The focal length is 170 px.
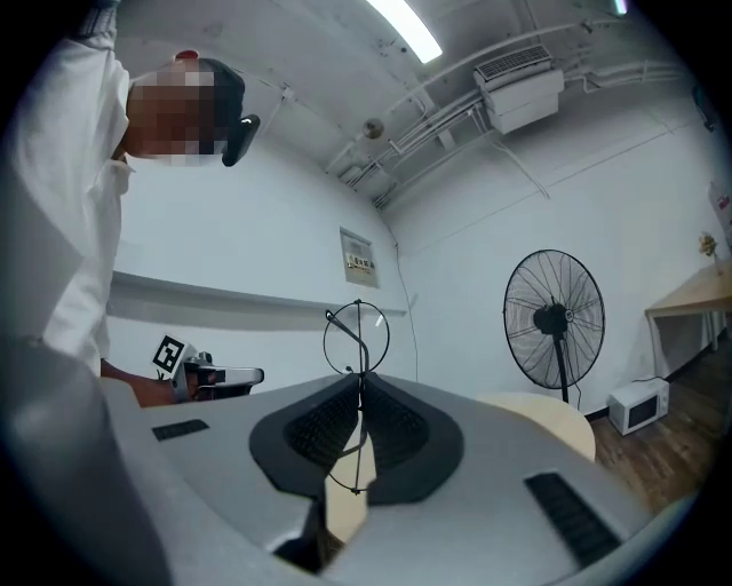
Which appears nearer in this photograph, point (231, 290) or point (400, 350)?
point (231, 290)

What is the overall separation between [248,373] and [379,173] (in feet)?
7.793

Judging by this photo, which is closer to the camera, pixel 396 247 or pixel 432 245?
pixel 432 245

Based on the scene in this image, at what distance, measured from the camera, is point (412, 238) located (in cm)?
212.1

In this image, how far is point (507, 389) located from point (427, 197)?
233.8cm

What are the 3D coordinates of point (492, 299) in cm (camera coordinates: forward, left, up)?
(143.8, -121.6, -9.6)

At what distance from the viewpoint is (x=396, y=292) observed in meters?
1.876

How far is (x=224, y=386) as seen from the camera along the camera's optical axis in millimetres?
204

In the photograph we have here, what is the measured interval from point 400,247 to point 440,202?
771 mm

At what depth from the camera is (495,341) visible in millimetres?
1359

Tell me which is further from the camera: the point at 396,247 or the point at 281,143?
the point at 396,247

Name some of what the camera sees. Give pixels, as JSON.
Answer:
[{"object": "white microwave", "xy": [630, 406]}, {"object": "standing fan", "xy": [555, 316]}]

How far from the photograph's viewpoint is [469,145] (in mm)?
1590

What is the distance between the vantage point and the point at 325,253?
1.287 metres

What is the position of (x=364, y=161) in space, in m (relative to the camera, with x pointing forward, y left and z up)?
(1.784, 0.013, 1.515)

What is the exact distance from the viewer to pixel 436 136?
1.665m

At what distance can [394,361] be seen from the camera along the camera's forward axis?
152.0cm

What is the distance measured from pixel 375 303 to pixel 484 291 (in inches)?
42.46
